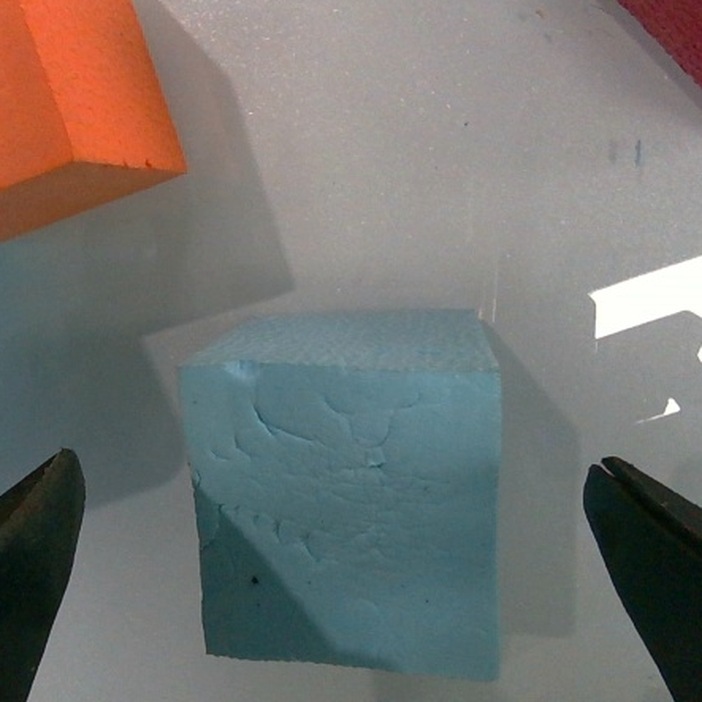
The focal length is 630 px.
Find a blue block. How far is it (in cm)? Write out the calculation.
Position in the image: (344, 430)
Edges: (195, 495), (496, 495)
Span in pixels = 496 - 195 = 301 px
Real span ≈ 5.3 cm
Depth = focal length · real span / span in pixels = 630 · 5.3 / 301 = 11.1 cm
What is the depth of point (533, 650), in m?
0.171
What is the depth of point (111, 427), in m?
0.186
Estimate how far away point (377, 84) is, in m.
0.156
